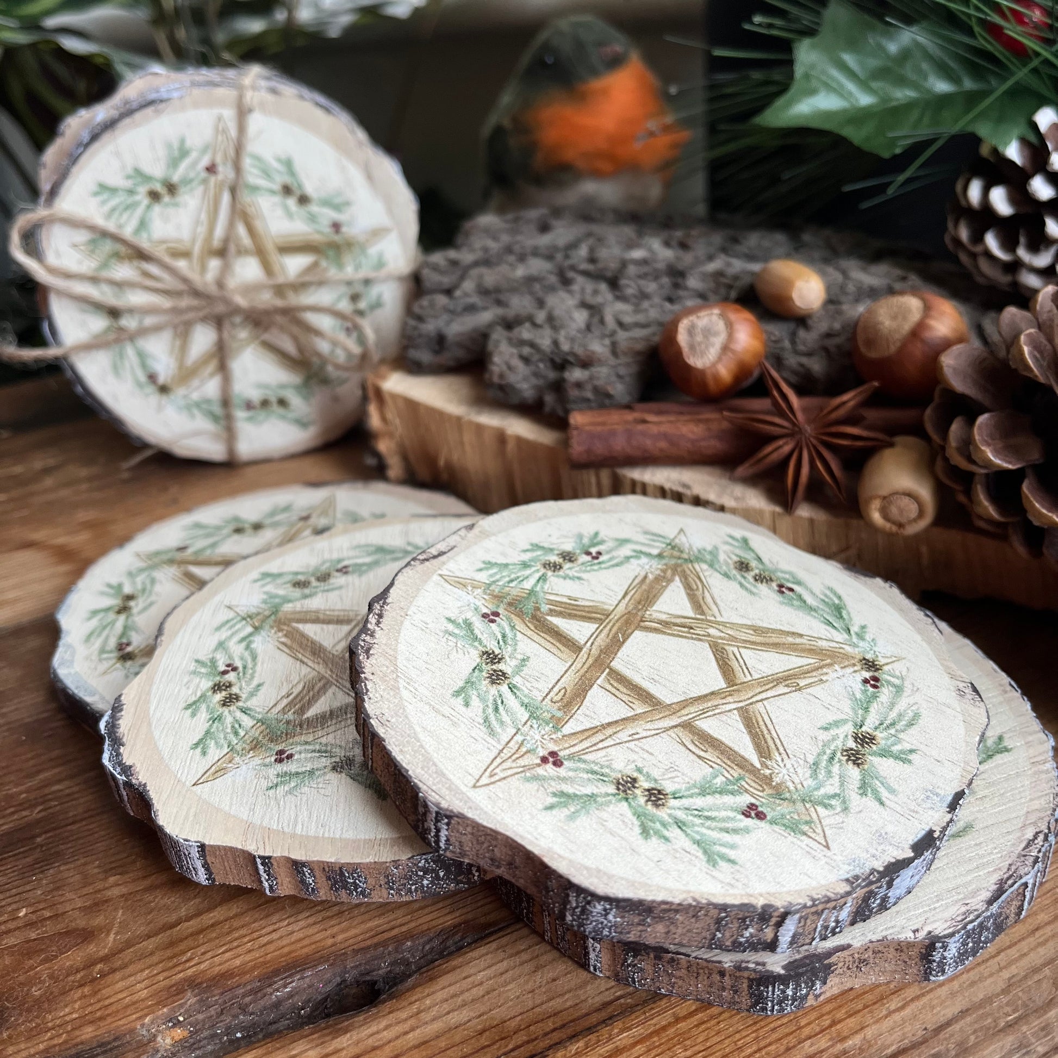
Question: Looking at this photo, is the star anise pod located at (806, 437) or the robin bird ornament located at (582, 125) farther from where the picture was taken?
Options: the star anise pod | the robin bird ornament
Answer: the robin bird ornament

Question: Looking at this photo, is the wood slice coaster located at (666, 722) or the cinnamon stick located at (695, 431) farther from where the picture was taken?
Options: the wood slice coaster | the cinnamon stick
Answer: the cinnamon stick

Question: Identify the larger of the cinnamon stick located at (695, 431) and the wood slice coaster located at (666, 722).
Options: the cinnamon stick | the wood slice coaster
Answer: the wood slice coaster

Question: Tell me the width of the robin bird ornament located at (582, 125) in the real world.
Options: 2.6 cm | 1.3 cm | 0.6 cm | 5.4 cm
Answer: 5.4 cm

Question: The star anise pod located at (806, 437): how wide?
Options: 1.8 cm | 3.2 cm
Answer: 3.2 cm

